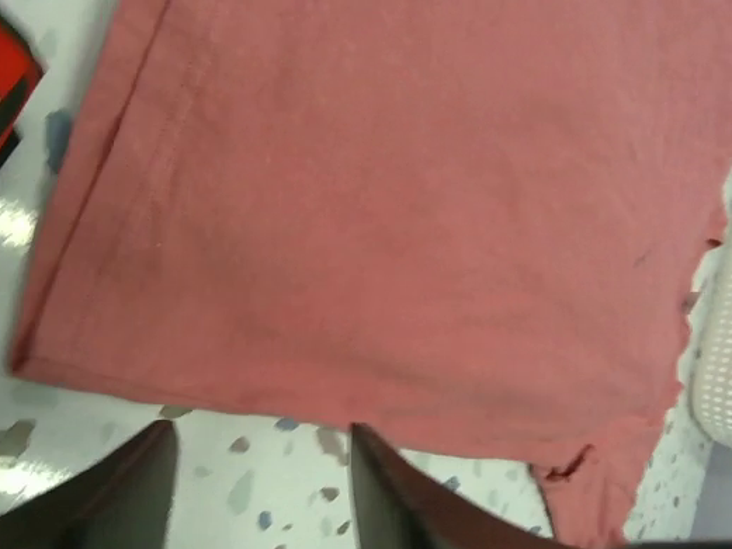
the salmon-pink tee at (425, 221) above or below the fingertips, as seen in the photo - Above
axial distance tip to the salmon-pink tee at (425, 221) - 6.8 inches
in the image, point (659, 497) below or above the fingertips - Below
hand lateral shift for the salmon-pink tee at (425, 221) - Right: 3.3 inches
